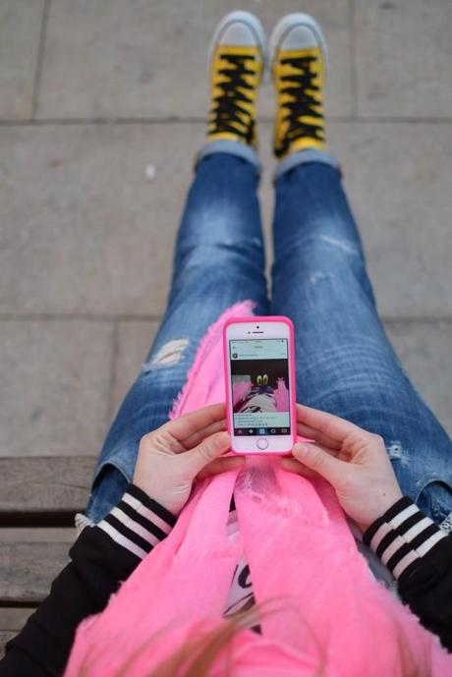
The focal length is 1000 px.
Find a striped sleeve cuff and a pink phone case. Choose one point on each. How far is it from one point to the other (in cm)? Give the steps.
Striped sleeve cuff: pixel (403, 536), depth ≈ 90.2 cm
Pink phone case: pixel (290, 371), depth ≈ 94.5 cm
Gap across the image ≈ 17.8 cm
Depth gap = 94.5 - 90.2 = 4.3 cm
Straight-line distance = √(gap across the image² + depth gap²) = √(17.8² + 4.3²) = 18.3 cm
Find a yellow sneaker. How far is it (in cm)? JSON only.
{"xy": [298, 84], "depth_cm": 152.7}
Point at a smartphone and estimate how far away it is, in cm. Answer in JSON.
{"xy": [259, 384], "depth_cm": 95.1}
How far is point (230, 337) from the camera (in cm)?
94.1
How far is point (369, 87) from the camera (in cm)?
171.6
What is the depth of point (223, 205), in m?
1.32
